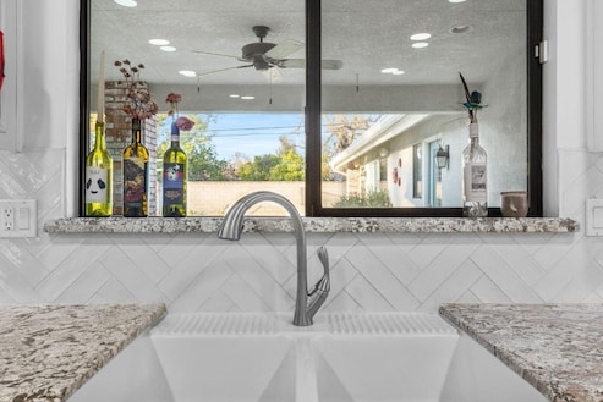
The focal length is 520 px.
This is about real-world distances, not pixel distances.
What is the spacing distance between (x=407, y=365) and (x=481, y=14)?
115cm

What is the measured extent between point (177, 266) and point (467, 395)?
2.83 feet

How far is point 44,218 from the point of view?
60.9 inches

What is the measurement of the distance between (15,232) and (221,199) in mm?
620

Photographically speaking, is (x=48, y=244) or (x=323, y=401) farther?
(x=48, y=244)

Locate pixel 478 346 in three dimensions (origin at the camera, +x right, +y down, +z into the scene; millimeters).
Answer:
(408, 335, 1196)

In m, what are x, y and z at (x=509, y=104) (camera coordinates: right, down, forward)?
(0.69, -0.32, 1.70)

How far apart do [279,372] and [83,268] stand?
0.68m

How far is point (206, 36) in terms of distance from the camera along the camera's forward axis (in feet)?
5.73

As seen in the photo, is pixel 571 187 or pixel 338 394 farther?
pixel 571 187

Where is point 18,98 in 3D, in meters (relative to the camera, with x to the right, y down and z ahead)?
(-0.83, -0.30, 1.52)

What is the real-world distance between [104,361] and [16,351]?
0.62 ft

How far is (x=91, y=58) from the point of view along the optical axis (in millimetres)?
1705

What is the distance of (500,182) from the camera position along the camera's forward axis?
173 cm

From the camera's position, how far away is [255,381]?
1310mm

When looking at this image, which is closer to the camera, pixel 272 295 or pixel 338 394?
pixel 338 394

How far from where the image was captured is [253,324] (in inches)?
56.5

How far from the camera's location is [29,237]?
1.54 meters

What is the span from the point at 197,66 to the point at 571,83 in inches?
46.8

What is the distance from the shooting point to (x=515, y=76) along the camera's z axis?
1699mm

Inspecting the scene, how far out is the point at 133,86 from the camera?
1.72 meters
